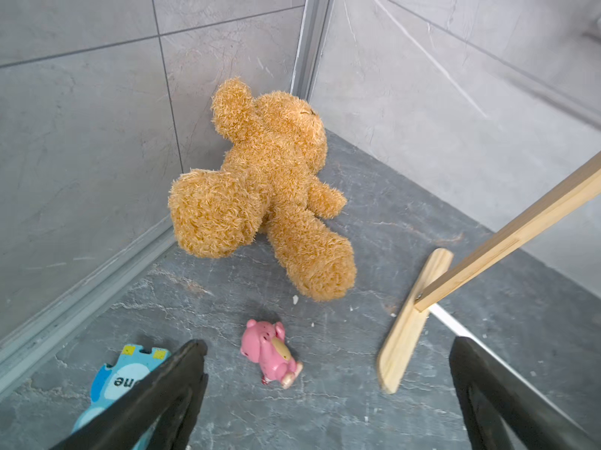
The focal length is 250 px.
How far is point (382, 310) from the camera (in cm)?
33.0
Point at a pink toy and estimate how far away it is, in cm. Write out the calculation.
Pixel: (263, 347)
Edge pixels: (249, 320), (292, 382)
Size in the image = sqrt((292 - 249)^2 + (382 - 320)^2) = 75 px
Real size ≈ 6.8 cm
Distance from the camera = focal length * real size / size in the image = 250 * 6.8 / 75 = 22.7 cm
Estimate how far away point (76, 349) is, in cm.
22.4
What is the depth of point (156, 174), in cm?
30.4
